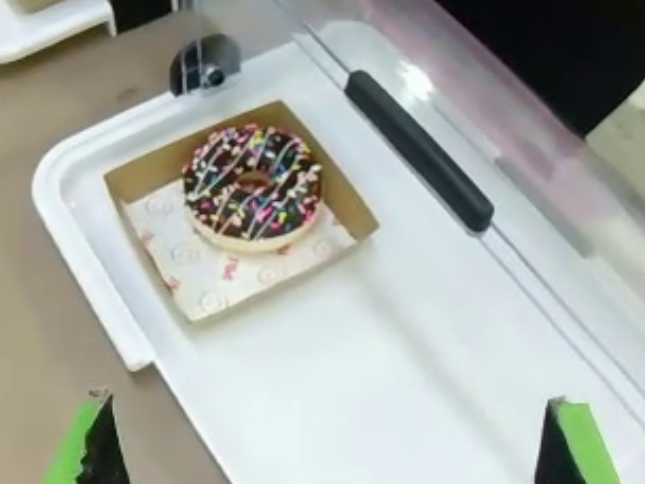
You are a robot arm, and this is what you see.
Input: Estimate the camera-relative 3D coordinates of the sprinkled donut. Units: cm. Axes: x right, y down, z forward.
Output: (-4.3, -1.9, 51.0)
